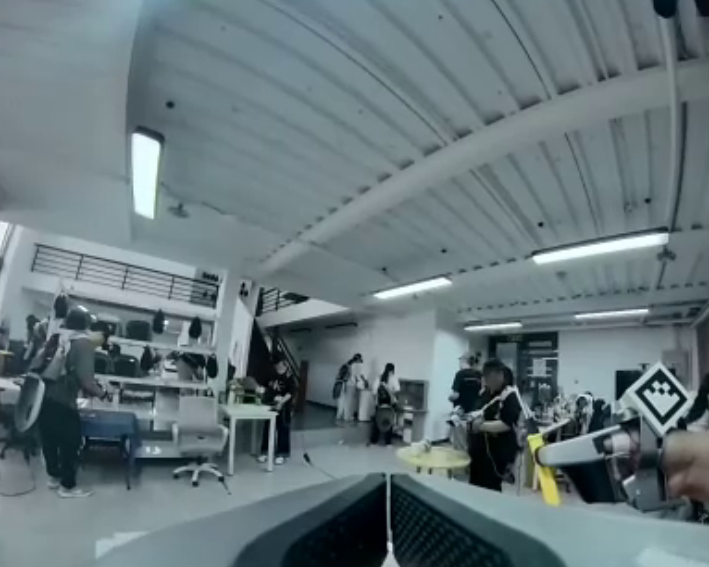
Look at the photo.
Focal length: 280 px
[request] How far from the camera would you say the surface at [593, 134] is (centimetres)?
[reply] About 138.5 centimetres.
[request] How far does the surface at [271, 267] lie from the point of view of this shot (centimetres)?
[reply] About 394.9 centimetres.
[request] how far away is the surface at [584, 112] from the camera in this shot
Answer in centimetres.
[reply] About 118.6 centimetres.
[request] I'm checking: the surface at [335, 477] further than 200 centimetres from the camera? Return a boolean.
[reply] True
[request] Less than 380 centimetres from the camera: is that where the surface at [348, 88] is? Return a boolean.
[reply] True
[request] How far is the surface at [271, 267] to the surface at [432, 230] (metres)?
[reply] About 2.255 metres.
